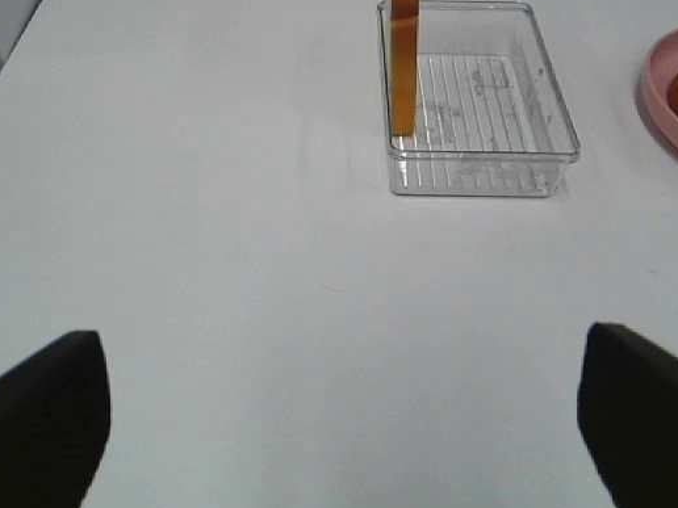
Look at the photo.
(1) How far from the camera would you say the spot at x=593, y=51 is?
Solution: Maybe 59.1 cm.
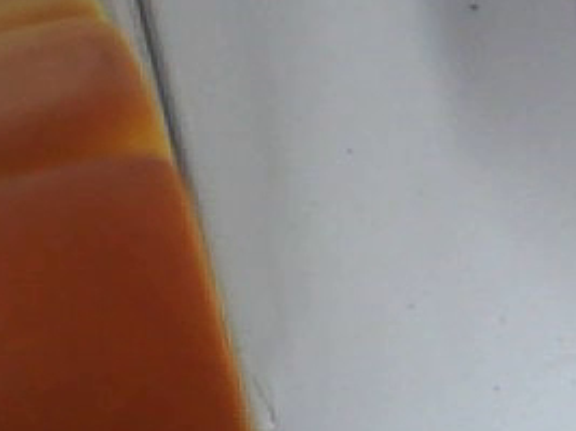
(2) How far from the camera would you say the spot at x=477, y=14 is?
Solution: Maybe 19.0 cm.
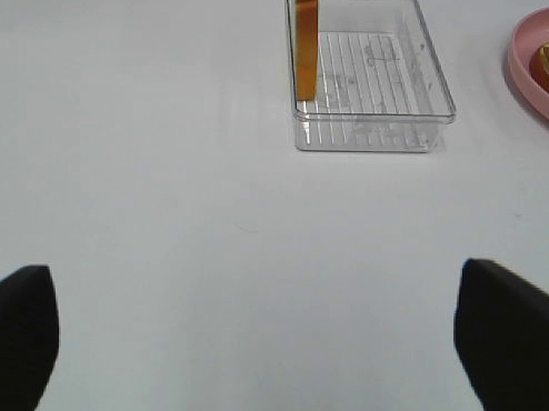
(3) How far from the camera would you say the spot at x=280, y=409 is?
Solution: Maybe 34.9 cm.
